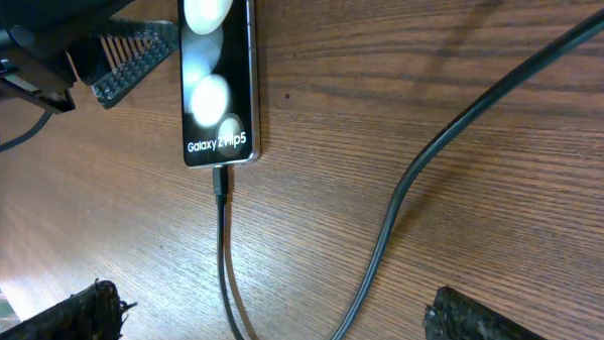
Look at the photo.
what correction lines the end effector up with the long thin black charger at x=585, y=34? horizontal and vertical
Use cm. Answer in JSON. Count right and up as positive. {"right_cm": 9.7, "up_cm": 7.0}
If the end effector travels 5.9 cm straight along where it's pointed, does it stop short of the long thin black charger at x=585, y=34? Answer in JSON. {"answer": false}
